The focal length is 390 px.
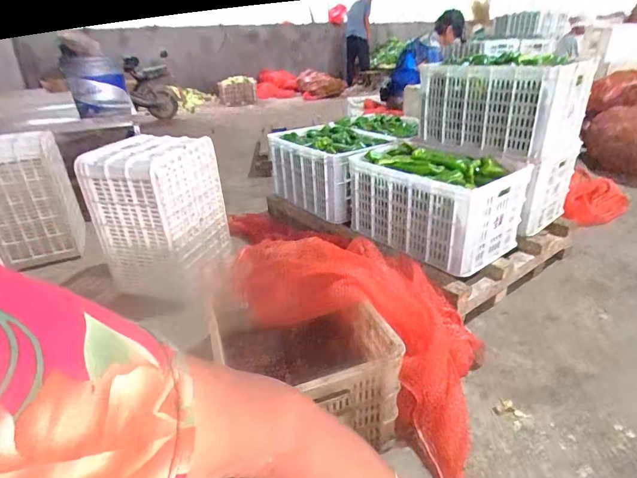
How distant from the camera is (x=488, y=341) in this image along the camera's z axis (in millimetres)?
1124

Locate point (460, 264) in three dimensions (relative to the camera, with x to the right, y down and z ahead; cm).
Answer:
(42.0, 7.6, 115.2)

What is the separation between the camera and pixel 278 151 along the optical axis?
1860mm

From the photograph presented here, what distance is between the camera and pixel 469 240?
1142mm

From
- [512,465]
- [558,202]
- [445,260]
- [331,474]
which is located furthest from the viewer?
[558,202]

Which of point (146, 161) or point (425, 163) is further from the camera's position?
point (425, 163)

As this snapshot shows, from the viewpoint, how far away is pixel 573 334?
1.120 meters

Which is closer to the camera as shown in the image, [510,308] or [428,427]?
[428,427]

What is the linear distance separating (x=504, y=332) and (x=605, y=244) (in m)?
0.709

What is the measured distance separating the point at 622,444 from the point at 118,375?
1.056 m

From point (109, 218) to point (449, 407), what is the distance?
42.80 inches

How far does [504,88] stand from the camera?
1.317m

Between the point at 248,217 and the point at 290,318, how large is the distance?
0.900 metres

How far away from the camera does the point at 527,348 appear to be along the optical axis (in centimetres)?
109.3

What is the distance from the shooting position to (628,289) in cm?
127.5

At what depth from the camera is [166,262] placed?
1.287 m

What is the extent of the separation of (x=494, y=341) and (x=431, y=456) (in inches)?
17.33

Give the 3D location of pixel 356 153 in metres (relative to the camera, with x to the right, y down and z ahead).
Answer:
(0.143, -0.323, 1.459)

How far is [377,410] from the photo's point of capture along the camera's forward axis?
78.1 centimetres

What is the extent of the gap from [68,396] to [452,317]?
1027mm

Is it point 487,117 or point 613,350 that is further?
point 487,117

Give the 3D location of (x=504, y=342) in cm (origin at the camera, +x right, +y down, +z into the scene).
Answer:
(53.6, 29.8, 111.4)

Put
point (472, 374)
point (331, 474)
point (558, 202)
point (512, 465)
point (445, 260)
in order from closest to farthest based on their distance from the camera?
point (331, 474) < point (512, 465) < point (472, 374) < point (445, 260) < point (558, 202)
